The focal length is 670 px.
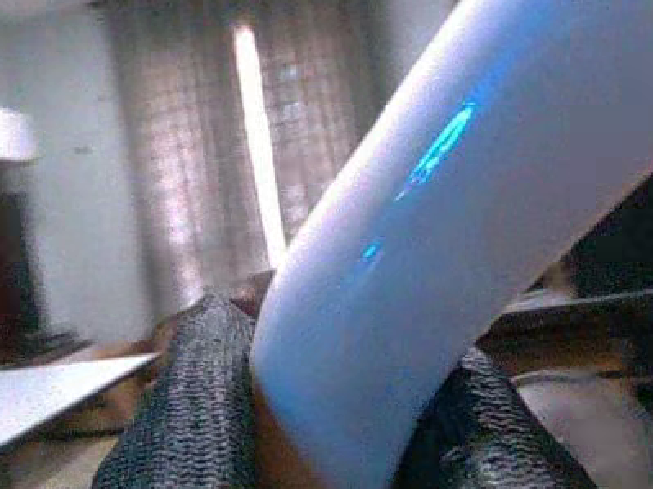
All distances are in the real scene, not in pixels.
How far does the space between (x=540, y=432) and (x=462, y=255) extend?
2.0 cm

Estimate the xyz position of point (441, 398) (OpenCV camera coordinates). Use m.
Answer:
(0.012, 0.017, 0.072)

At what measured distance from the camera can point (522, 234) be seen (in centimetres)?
6.8

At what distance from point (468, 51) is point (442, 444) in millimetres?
39

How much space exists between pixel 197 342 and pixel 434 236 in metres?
0.031

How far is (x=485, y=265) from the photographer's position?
6.8 centimetres

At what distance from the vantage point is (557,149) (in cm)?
6.7

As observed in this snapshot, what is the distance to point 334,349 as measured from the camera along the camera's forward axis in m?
0.070

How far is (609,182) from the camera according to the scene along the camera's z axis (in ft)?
0.226

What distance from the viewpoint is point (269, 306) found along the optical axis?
77 millimetres

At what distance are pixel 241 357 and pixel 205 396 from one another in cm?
1.1

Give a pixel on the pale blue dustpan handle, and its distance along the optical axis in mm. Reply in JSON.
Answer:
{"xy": [503, 174], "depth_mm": 66}

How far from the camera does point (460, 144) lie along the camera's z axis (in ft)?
0.218

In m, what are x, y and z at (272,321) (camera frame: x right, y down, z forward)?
(-0.006, 0.009, 0.075)

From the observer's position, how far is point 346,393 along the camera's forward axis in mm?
70
